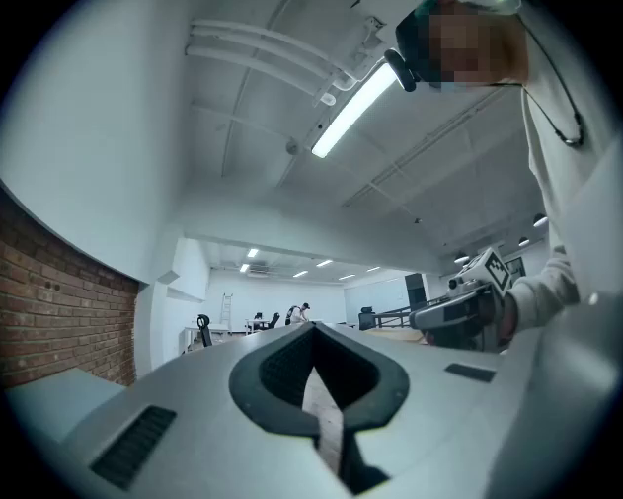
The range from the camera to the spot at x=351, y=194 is 3.049 meters.
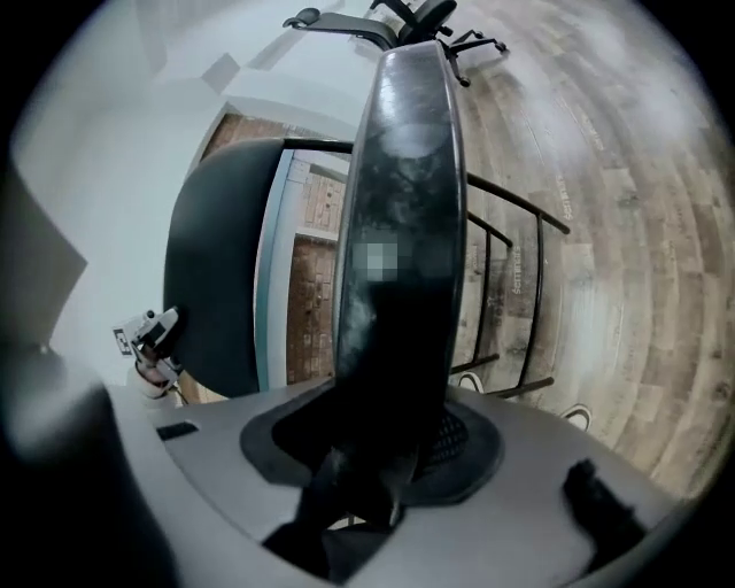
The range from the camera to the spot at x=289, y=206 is 0.420 meters.
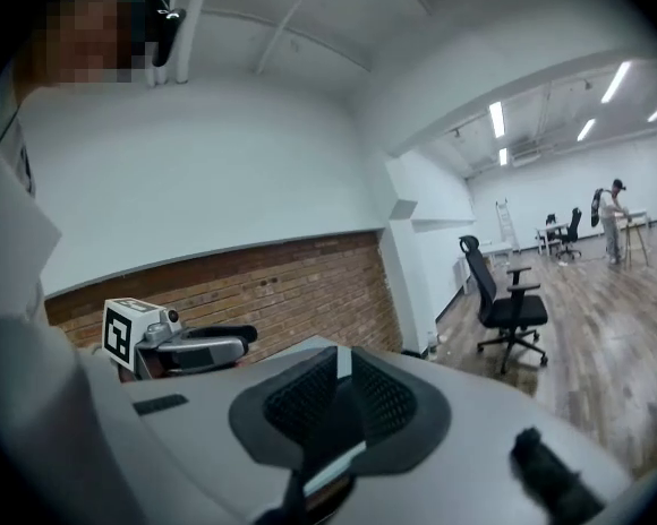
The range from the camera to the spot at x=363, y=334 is 1.409 meters.
